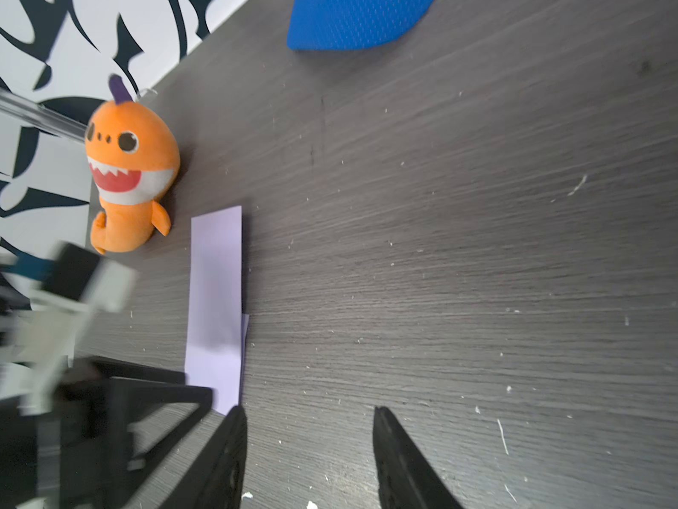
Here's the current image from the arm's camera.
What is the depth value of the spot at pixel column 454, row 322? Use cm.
19.1 centimetres, roughly.
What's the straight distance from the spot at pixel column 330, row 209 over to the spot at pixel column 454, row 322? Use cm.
I'd say 12.7 centimetres.
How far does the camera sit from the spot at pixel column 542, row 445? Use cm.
Estimated at 16.2 centimetres.
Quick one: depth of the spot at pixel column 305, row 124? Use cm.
Around 28.0 centimetres.
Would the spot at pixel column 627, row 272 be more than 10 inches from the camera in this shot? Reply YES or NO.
NO
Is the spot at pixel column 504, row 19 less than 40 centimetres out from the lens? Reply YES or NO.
YES
